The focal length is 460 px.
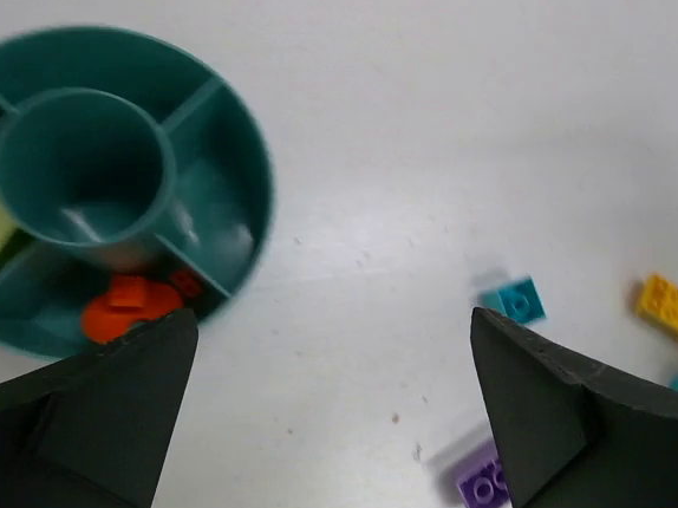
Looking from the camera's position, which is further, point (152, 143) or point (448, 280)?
point (448, 280)

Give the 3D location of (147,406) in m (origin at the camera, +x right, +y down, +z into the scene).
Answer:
(-0.048, 0.038, 0.114)

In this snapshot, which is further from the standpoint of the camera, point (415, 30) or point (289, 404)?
point (415, 30)

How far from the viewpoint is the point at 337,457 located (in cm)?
29.0

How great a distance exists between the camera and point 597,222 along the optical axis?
373 mm

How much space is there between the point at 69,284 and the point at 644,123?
1.518 ft

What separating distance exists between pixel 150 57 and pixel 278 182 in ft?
0.376

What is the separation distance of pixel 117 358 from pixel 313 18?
31.3cm

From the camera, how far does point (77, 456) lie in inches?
3.37

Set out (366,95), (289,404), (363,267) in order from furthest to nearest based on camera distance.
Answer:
(366,95)
(363,267)
(289,404)

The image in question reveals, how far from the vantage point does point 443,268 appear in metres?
0.332

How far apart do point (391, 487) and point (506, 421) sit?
0.693 feet

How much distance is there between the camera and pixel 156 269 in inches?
9.64

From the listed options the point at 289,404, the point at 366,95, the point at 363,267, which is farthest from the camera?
the point at 366,95

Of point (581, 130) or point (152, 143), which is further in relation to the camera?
point (581, 130)

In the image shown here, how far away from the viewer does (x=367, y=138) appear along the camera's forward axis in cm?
33.6

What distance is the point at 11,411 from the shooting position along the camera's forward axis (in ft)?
0.233

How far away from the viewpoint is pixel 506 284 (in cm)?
34.2

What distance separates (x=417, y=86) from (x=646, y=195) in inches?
8.75

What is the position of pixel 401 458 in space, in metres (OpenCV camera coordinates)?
(0.041, 0.135, 0.299)

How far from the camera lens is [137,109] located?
0.179 m

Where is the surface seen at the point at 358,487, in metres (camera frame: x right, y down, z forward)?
(0.012, 0.149, 0.290)

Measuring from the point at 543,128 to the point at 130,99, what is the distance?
0.308m
